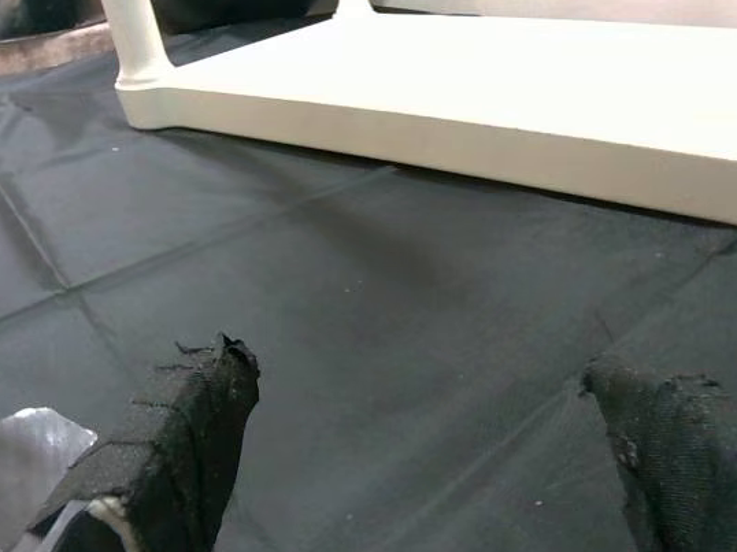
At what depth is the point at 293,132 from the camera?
40.3cm

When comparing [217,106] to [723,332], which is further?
[217,106]

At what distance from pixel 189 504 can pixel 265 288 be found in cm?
18.6

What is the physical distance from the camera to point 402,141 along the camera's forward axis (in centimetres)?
36.0

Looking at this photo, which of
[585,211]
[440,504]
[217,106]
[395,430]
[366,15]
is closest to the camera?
[440,504]

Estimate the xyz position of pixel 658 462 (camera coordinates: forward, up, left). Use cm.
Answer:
(8.2, -2.8, -4.4)

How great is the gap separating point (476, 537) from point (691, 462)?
86mm

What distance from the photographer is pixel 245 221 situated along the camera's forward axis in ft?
1.043

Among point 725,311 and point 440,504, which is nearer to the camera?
point 440,504

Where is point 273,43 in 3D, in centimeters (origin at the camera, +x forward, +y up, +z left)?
(56.2, 23.1, 9.4)

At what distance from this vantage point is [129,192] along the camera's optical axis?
1.189 ft

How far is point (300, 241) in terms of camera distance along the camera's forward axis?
29.3cm

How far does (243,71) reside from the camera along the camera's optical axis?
47.1cm

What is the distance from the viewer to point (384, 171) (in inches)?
14.22

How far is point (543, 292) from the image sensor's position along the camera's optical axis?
0.238m

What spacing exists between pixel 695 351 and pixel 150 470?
7.62 inches

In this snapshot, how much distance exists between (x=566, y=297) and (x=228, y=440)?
0.178 m

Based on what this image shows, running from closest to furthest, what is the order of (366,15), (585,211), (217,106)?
(585,211)
(217,106)
(366,15)

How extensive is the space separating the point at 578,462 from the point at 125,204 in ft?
0.976

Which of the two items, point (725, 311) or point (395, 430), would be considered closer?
point (395, 430)

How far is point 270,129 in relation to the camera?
41.3 centimetres

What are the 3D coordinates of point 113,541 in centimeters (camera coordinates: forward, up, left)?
(6.3, -3.0, 2.8)

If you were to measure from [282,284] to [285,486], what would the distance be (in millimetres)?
111
